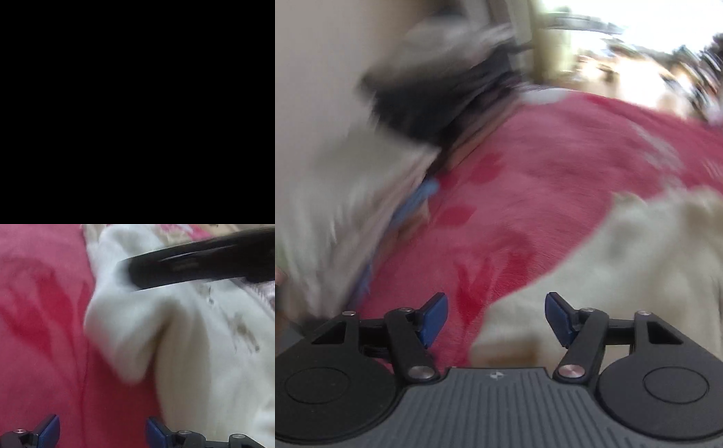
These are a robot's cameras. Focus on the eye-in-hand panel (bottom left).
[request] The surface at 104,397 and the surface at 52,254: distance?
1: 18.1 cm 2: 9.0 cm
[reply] 1: 18.1 cm
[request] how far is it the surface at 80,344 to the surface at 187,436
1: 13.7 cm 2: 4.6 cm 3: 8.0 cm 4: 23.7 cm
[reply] 1: 13.7 cm
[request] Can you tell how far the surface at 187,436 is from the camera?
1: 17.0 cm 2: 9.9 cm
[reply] 2: 9.9 cm
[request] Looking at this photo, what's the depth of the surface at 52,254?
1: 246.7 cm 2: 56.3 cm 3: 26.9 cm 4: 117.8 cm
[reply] 3: 26.9 cm
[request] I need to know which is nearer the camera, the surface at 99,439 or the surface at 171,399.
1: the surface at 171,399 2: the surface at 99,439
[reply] 2: the surface at 99,439
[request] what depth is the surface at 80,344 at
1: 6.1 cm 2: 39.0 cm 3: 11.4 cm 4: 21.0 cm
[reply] 4: 21.0 cm
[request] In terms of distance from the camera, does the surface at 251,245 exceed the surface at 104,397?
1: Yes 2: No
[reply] 2: No
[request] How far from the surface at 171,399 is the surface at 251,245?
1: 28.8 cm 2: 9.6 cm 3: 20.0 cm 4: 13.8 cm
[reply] 4: 13.8 cm
